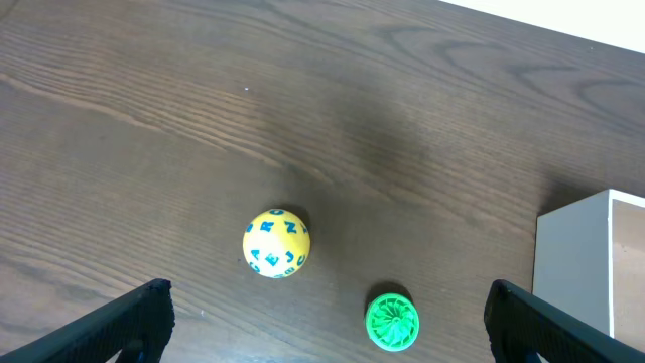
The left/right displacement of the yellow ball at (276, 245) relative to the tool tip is 43 mm left.
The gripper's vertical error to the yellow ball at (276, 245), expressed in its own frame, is 110 mm down.
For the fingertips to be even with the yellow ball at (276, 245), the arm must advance 171 mm.
